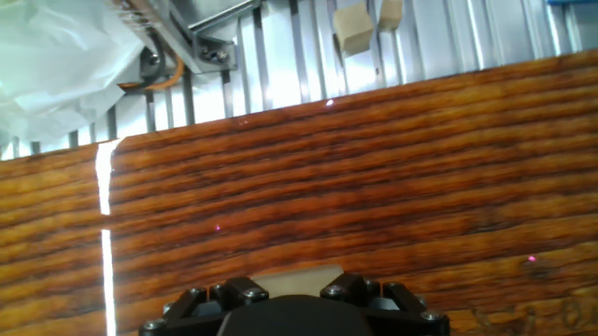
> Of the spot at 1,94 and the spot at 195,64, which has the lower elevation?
spot at 195,64
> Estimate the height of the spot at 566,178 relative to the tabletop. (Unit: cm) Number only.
0.0
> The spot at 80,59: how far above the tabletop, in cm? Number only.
7.7
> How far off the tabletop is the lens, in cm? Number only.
40.5
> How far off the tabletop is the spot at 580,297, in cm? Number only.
0.0
